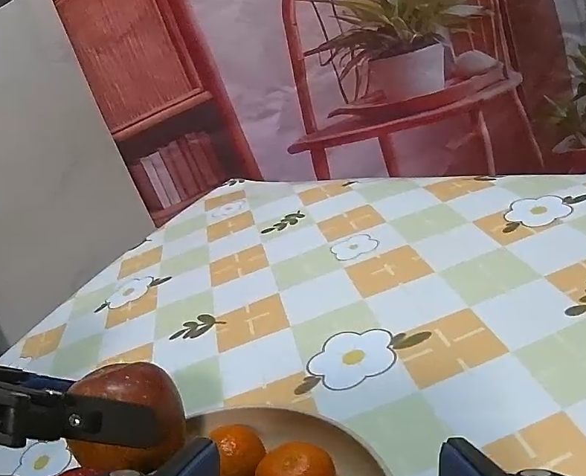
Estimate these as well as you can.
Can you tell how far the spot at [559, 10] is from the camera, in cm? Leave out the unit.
93.0
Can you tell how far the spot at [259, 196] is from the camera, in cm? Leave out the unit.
68.6
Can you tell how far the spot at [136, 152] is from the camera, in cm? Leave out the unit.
93.9
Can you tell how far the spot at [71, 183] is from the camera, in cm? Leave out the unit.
125.2
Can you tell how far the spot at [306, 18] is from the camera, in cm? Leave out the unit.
89.9
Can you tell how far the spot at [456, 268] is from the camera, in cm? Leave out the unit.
38.4
